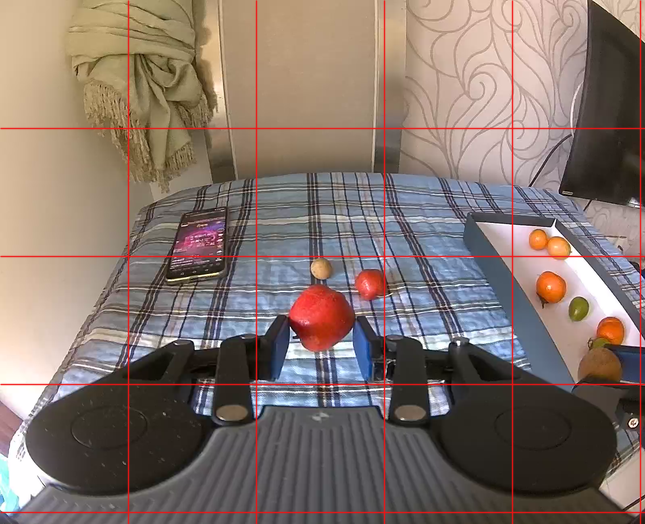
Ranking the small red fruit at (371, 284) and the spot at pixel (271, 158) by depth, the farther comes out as the spot at pixel (271, 158).
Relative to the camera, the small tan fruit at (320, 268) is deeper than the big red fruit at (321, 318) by 7.1 in.
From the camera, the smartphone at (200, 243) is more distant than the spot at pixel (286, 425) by 12.5 in.
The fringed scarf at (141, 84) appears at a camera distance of 14.3 in.
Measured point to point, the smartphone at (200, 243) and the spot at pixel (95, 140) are 11.2 in apart.
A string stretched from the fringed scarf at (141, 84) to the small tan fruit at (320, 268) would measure 16.1 in.
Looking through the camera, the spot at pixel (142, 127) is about 15.0 in away.
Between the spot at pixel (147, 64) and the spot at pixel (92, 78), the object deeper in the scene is the spot at pixel (147, 64).
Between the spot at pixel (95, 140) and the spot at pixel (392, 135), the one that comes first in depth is the spot at pixel (95, 140).
